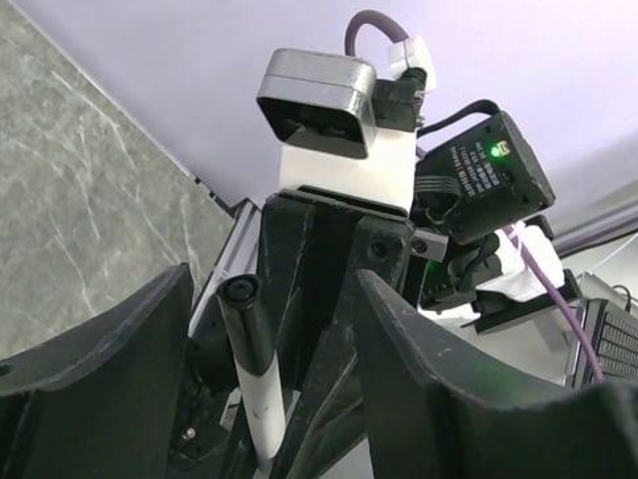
the pen distance from fingertips: 4.0 centimeters.
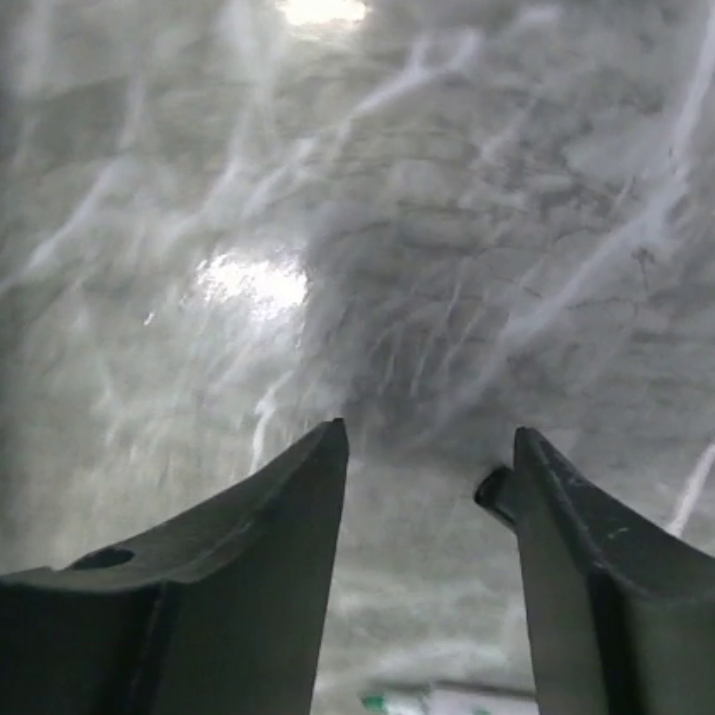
the black cap at (496, 493) distance from fingertips: 2.8 centimeters.
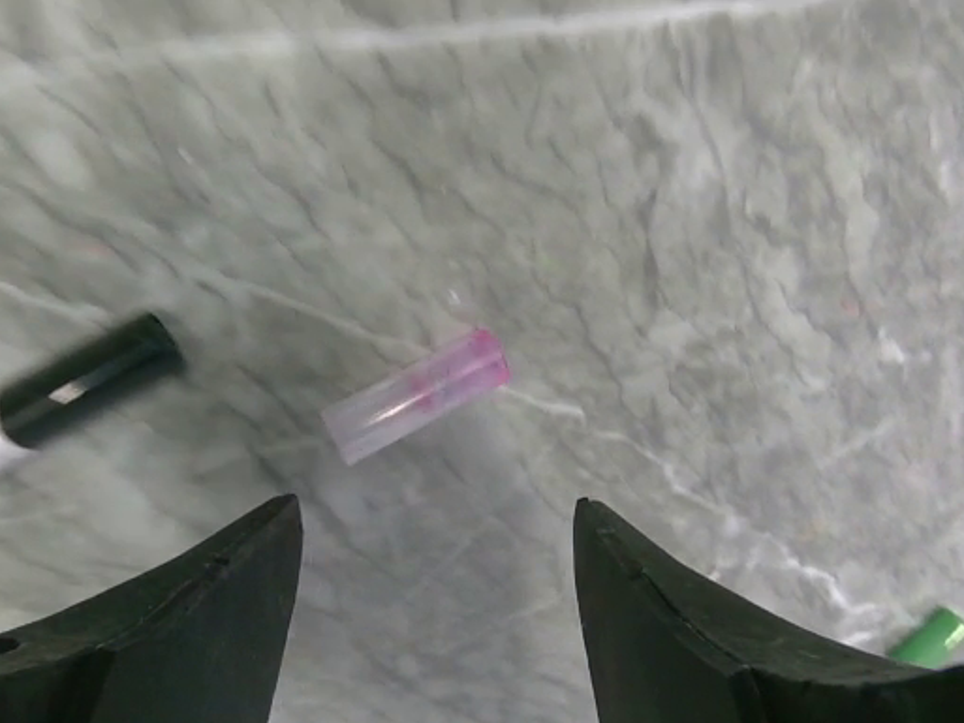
the white pen at (89, 382) distance from fingertips: 6.8 centimeters.
